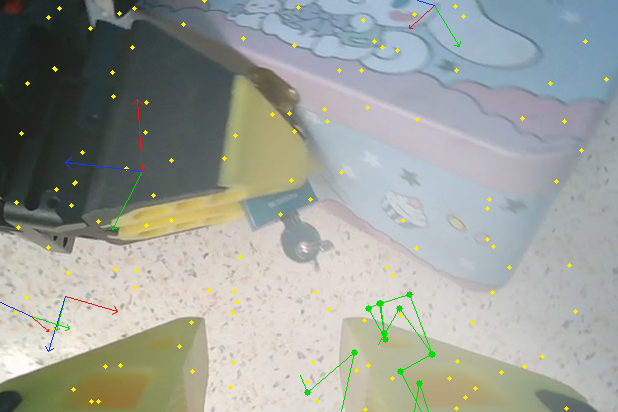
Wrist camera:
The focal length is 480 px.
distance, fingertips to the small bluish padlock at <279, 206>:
2.7 inches
